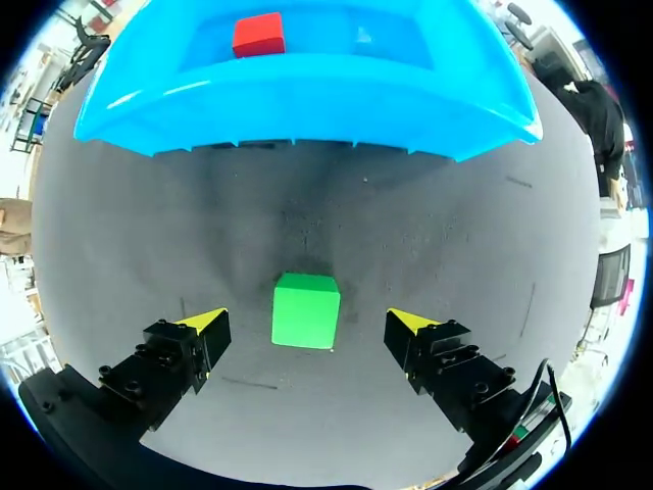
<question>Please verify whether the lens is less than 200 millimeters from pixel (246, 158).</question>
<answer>yes</answer>
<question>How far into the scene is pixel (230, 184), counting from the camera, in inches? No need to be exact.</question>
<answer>5 inches</answer>
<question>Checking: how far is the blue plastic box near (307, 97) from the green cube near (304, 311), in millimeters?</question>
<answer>86 millimeters</answer>
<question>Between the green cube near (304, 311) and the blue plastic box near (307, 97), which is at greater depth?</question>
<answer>the green cube</answer>
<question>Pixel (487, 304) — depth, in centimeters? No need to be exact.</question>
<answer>12 centimeters</answer>
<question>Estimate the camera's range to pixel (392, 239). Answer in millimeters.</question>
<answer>118 millimeters</answer>
